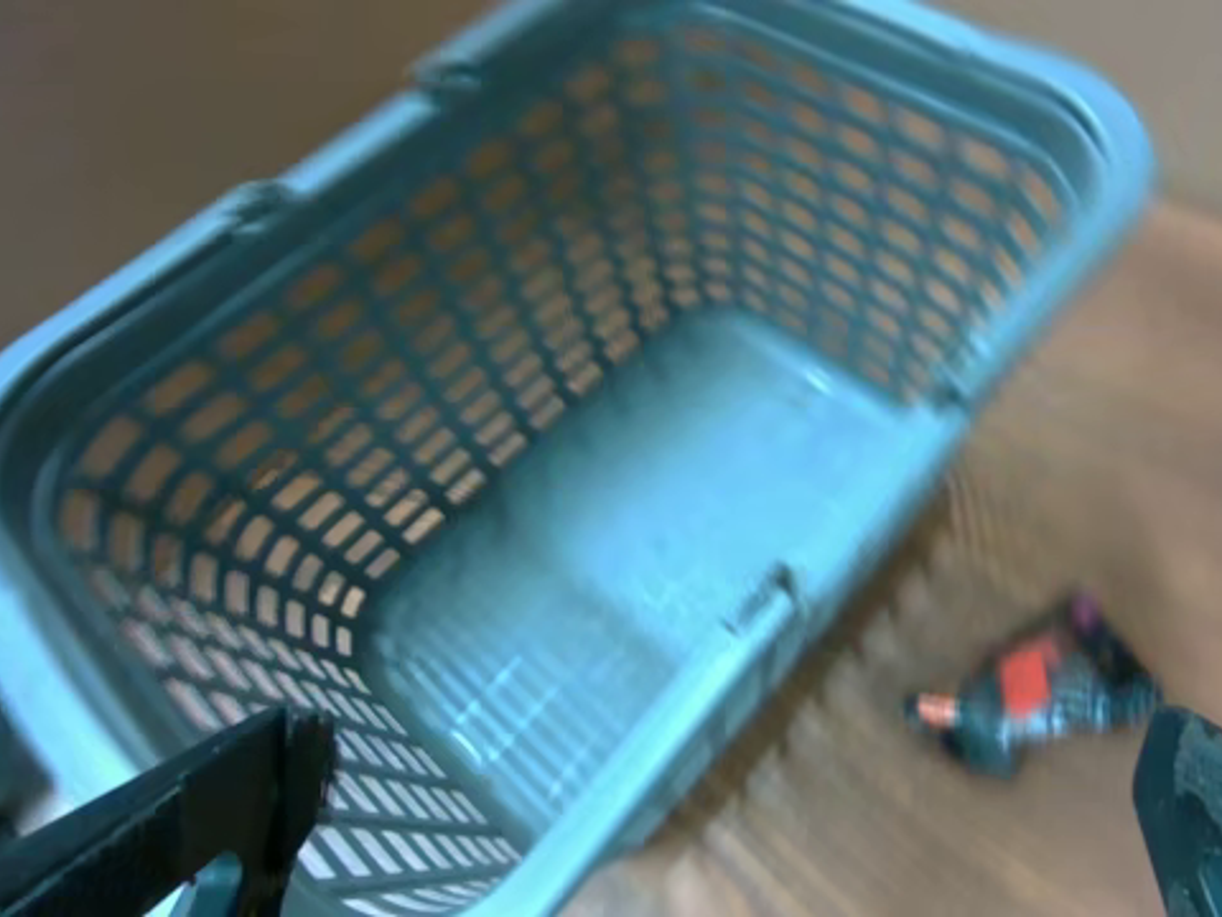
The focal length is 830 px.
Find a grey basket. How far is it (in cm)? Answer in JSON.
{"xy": [456, 467], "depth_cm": 52.3}
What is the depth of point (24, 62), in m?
0.414
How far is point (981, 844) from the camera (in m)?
0.451
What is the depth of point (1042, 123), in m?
0.353
